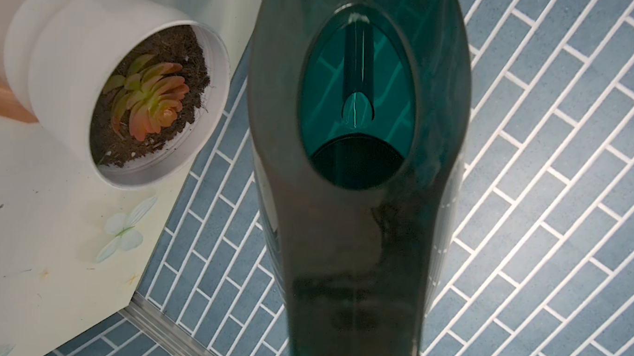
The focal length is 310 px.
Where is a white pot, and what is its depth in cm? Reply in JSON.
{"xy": [84, 42], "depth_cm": 17.9}
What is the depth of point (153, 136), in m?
0.259
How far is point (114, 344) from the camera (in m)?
0.597
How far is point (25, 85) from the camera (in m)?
0.195
